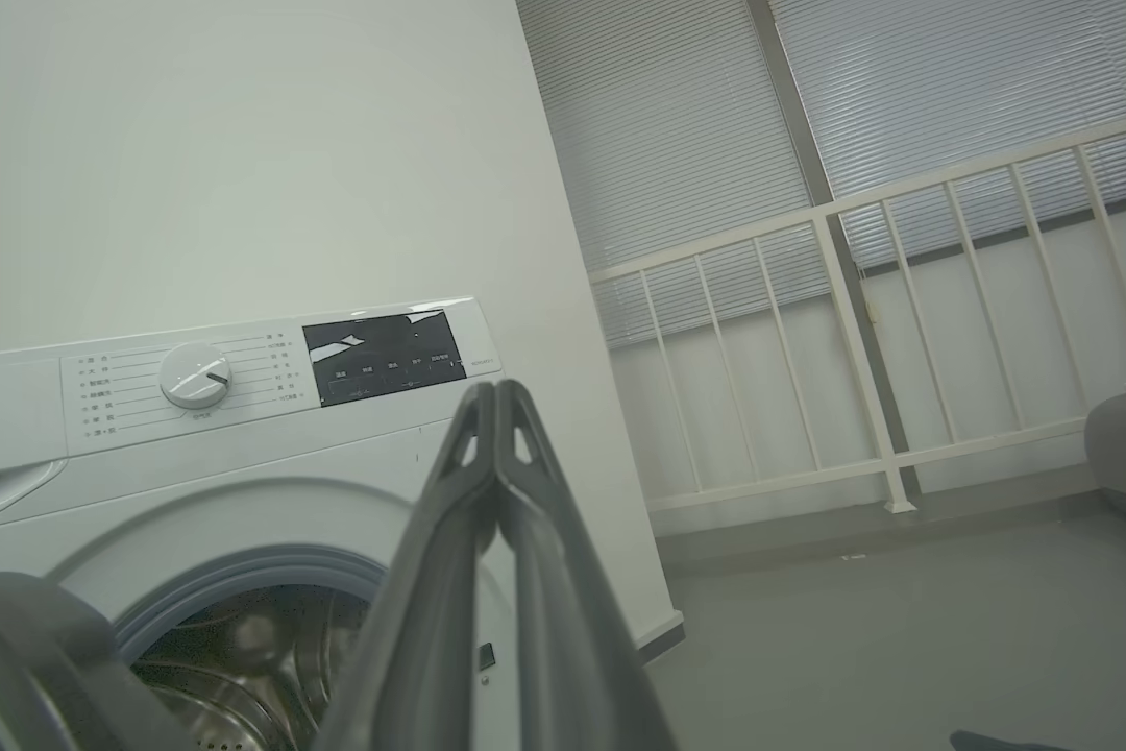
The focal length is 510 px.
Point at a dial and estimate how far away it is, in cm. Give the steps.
Position in the image: (195, 368)
Endpoints: (195, 343), (195, 408)
Size in the image = 408 − 343 = 65 px
Real size ≈ 5.7 cm
Depth = focal length × real size ÷ size in the image = 510 × 5.7 ÷ 65 = 44.7 cm
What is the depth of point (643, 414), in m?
2.024
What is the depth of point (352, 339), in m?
0.527
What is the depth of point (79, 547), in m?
0.381
